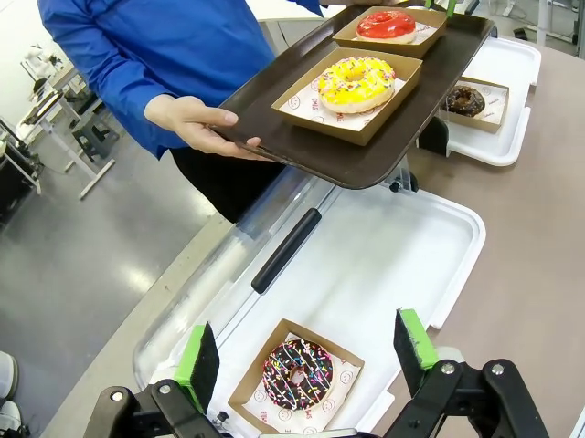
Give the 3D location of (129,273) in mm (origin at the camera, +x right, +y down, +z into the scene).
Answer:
(-1048, 320, 1943)

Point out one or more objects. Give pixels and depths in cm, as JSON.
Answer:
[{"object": "sprinkled chocolate donut", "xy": [299, 372], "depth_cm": 37.9}]

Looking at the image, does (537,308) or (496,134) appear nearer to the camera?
(537,308)

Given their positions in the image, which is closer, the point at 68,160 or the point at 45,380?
the point at 45,380

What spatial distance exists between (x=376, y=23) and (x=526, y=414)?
47.8 centimetres

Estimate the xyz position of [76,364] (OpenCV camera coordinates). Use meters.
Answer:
(-1.379, 0.902, 1.663)

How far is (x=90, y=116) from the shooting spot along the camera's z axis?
9.531 feet

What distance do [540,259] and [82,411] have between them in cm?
219.3

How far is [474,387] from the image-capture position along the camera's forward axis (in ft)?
0.27

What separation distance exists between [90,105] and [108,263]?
305.6 centimetres

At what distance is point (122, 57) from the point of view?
47.9 cm

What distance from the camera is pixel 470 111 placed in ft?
1.74

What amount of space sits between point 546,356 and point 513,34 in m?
3.20

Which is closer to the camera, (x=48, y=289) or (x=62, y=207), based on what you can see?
(x=48, y=289)

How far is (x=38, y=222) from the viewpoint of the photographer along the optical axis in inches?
110.40

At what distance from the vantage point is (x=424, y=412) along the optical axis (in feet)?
0.23

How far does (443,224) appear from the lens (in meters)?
0.46

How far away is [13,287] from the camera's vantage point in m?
2.36
